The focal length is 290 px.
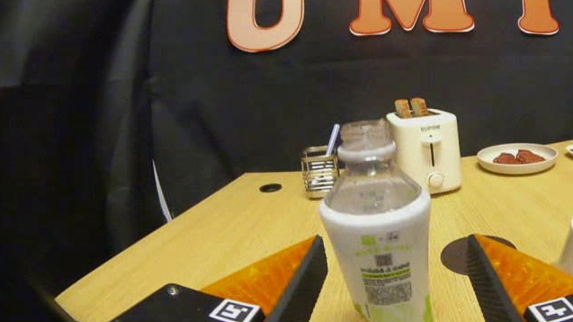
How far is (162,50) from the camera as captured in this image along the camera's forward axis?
35.56 inches

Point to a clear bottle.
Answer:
(380, 250)

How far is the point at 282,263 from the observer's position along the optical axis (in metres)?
0.135

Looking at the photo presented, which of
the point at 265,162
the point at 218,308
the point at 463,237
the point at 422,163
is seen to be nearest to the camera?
the point at 218,308

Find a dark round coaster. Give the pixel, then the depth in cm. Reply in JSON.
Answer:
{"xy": [459, 254], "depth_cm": 29.1}

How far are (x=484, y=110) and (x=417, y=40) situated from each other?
0.925 feet

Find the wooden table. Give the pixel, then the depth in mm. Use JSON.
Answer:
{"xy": [238, 232], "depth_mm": 482}

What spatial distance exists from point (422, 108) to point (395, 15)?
33.2 cm

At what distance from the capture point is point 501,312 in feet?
0.235

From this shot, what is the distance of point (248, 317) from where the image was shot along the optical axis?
0.278 ft

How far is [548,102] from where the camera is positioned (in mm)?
557

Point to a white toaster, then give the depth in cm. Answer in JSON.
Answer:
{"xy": [428, 147], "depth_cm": 43.9}

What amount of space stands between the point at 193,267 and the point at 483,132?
74.5cm

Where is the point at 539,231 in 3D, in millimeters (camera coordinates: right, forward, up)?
(307, 269, -125)

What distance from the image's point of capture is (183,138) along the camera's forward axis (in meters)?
0.923

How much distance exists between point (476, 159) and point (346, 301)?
1.744ft

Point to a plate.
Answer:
(517, 158)

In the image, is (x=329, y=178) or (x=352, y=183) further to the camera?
(x=329, y=178)

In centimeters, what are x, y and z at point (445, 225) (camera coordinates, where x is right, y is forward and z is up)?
(21.7, 37.0, -11.4)

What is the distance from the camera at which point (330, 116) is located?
77.1 centimetres

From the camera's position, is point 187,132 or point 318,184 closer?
point 318,184

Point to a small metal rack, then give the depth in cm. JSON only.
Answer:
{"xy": [319, 172], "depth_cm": 58.4}

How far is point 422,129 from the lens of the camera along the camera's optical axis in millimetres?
441
